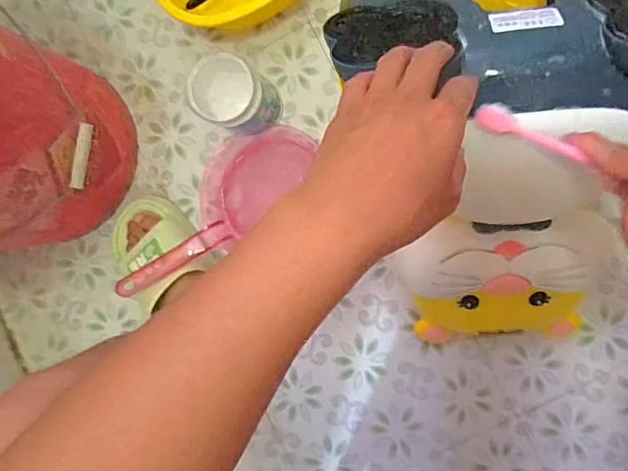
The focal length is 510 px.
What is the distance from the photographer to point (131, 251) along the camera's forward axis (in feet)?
2.311

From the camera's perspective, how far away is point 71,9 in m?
0.760

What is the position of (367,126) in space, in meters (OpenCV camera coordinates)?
(0.028, -0.056, 0.252)

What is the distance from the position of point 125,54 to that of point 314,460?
62.8 centimetres

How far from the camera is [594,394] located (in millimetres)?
631

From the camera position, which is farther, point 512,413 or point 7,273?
point 7,273

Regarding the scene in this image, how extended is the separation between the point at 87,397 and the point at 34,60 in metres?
0.466

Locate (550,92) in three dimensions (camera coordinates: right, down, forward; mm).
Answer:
(166, -101, 332)

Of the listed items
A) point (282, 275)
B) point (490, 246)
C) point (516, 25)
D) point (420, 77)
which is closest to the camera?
point (282, 275)

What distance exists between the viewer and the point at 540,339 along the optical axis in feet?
2.084

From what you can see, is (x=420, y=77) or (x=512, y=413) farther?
(x=512, y=413)

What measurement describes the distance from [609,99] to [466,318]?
1.261 feet

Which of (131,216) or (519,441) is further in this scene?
(131,216)

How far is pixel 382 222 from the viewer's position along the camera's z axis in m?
0.227

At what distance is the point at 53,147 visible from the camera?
1.871 ft

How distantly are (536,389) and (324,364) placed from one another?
0.912ft

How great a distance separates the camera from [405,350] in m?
0.681

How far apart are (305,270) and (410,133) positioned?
89 millimetres

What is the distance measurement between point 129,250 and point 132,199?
7.5 cm

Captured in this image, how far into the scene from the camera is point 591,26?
32.3 cm

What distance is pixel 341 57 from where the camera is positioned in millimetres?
352

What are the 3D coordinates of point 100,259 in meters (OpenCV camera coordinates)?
(-0.301, 0.030, 0.770)

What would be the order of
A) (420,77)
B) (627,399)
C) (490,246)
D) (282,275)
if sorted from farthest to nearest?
(627,399)
(490,246)
(420,77)
(282,275)
